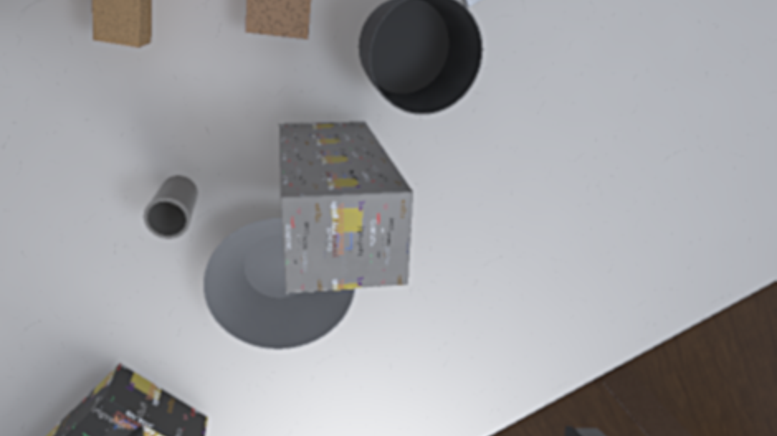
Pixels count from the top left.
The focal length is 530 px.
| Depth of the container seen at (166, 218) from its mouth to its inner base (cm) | 7.0 cm |
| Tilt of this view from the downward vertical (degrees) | 25 deg |
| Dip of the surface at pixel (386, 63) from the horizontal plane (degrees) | 0 deg |
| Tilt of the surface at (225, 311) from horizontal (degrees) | 53 deg |
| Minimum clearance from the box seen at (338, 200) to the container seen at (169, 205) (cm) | 8.6 cm |
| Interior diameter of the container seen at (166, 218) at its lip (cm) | 3.5 cm |
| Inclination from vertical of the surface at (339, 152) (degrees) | 0 deg |
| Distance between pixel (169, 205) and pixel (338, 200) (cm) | 27.0 cm |
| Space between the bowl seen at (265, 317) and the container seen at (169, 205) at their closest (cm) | 3.7 cm |
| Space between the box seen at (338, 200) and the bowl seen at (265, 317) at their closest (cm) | 1.1 cm |
